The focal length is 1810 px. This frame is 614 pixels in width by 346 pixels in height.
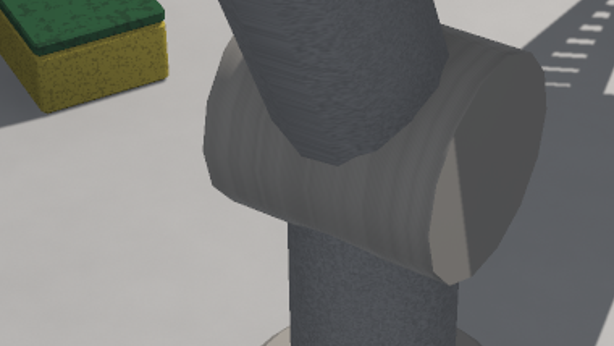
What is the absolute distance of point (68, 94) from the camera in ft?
2.492

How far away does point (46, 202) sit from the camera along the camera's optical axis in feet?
2.339

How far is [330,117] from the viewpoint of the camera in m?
0.465

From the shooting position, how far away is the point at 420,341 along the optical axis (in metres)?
0.534

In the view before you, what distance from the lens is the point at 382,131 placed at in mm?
472

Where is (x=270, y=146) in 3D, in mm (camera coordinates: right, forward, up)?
(-10, 495, 7)

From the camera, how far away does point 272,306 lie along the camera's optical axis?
0.661m

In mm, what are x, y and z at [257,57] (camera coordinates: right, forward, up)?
(-12, 453, 29)

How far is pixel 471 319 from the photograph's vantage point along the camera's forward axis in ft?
2.145

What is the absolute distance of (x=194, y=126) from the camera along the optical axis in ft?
2.471

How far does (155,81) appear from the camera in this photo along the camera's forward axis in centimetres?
78.0

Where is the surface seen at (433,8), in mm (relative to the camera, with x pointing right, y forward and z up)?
(32, 465, 42)
